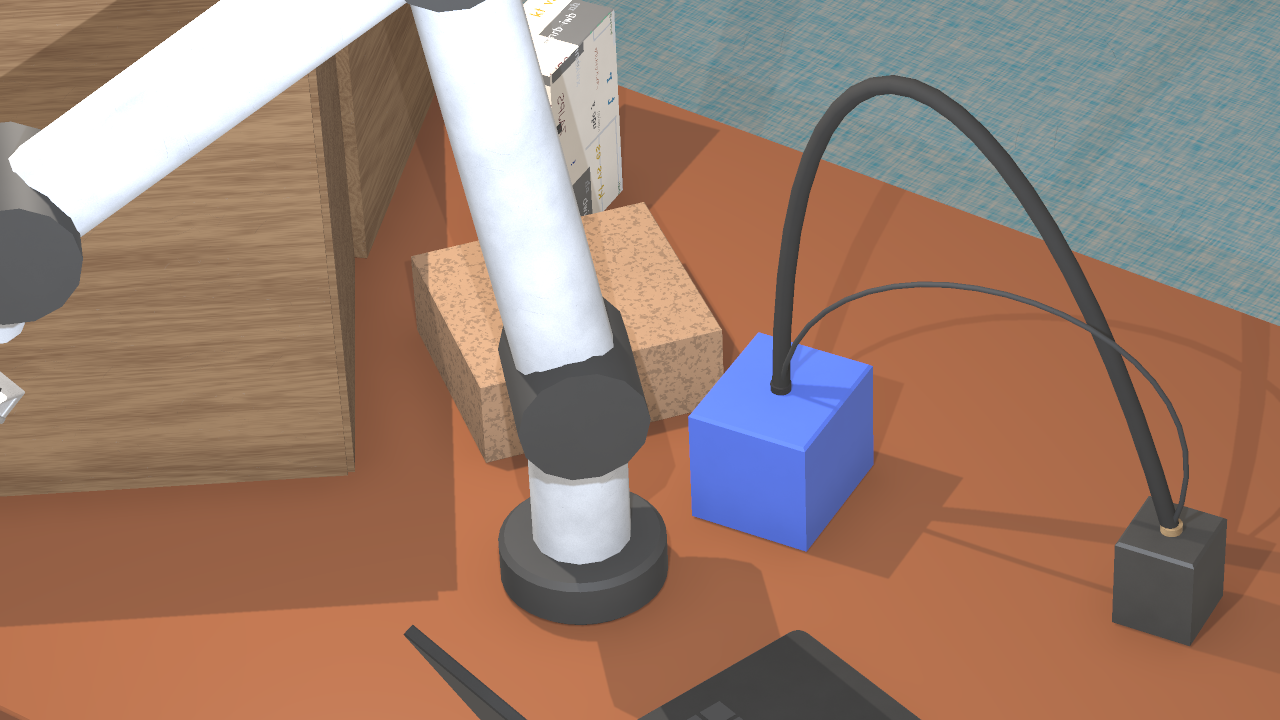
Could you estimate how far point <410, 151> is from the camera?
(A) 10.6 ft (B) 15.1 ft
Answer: A
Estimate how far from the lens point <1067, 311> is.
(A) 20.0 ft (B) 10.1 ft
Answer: B
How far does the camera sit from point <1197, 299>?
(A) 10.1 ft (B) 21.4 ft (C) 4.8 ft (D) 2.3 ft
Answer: A
